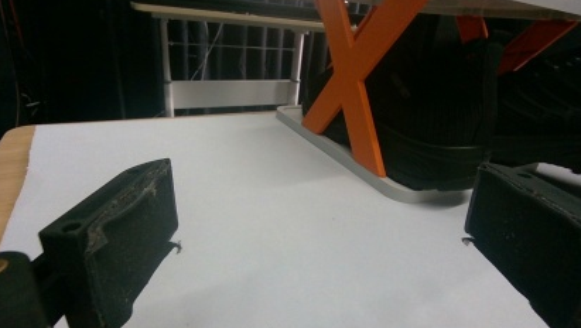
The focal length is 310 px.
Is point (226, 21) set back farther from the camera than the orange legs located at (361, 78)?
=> Yes.
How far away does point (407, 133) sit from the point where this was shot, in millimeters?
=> 265 millimeters.
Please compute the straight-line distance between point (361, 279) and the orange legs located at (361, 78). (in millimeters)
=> 179 millimeters.
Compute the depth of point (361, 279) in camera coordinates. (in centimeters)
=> 17.9 centimeters.
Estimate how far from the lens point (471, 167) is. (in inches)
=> 9.7 inches.
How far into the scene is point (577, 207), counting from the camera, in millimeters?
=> 66 millimeters.
